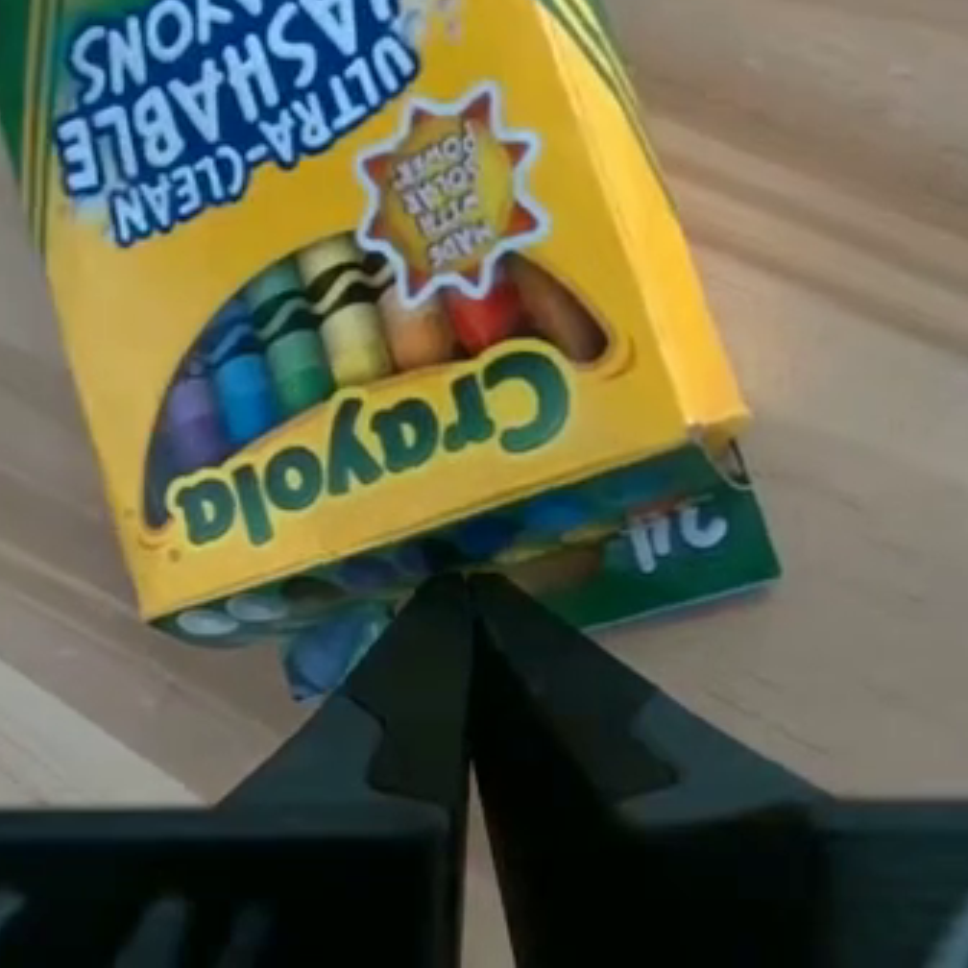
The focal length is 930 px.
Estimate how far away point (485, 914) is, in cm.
12.5
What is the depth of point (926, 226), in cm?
10.1
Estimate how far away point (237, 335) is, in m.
0.104
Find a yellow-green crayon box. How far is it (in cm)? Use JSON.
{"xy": [384, 309], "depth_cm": 9.7}
